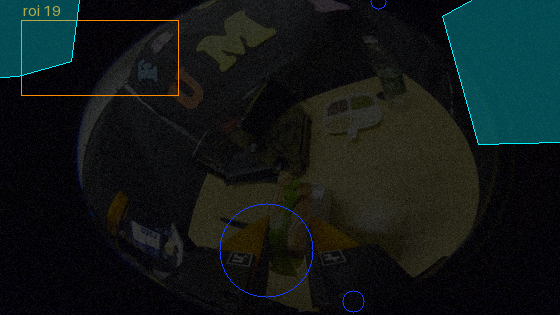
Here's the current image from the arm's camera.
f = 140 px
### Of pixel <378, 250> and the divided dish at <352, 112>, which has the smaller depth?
pixel <378, 250>

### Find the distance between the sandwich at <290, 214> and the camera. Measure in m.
about 0.115 m

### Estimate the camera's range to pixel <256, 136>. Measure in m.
about 0.224 m

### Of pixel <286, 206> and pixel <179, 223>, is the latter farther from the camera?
yes

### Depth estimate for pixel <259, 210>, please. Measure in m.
about 0.363 m

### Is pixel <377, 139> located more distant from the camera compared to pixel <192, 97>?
no

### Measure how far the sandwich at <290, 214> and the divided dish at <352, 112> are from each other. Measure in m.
about 0.312 m

